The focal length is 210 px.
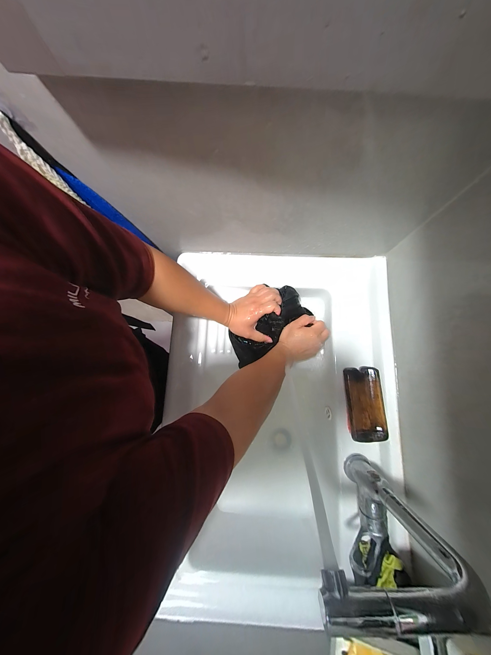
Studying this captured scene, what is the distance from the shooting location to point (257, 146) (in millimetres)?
236

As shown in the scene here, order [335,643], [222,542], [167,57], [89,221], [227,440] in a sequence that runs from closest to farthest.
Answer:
[167,57], [89,221], [227,440], [335,643], [222,542]

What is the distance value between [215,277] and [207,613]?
63.2 cm

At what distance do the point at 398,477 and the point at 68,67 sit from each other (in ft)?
2.214

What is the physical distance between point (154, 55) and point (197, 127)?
65mm

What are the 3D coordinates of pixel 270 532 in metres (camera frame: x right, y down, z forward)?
(0.055, 0.454, 0.463)

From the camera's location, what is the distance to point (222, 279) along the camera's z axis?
1.618 ft

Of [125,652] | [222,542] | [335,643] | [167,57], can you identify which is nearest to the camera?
[125,652]

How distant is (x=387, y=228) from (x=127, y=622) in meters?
0.565

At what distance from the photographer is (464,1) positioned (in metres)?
0.122

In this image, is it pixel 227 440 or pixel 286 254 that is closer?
pixel 227 440

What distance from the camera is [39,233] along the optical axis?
0.169 m

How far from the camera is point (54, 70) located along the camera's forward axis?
0.563 feet

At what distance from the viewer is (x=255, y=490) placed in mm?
551

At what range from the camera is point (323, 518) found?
232 millimetres

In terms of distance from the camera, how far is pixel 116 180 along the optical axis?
1.004 ft

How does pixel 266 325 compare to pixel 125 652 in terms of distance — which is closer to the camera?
pixel 125 652

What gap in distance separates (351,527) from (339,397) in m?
0.236

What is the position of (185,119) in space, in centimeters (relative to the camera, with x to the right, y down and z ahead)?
(-6.0, -20.8, 21.0)

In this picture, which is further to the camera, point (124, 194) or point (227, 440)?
point (124, 194)

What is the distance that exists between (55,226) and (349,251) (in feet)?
1.609

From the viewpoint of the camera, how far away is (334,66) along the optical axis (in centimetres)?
15.2

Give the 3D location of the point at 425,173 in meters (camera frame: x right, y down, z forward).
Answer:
(0.236, -0.202, 0.275)
